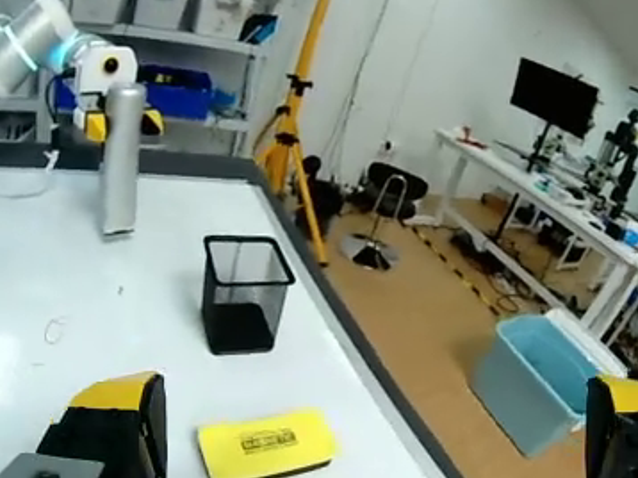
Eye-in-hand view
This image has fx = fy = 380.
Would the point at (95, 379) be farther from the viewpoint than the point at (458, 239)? no
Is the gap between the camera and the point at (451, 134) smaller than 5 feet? no
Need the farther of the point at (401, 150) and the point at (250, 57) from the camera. the point at (401, 150)
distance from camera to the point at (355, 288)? 6.3 feet
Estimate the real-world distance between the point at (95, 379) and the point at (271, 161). 6.1 feet
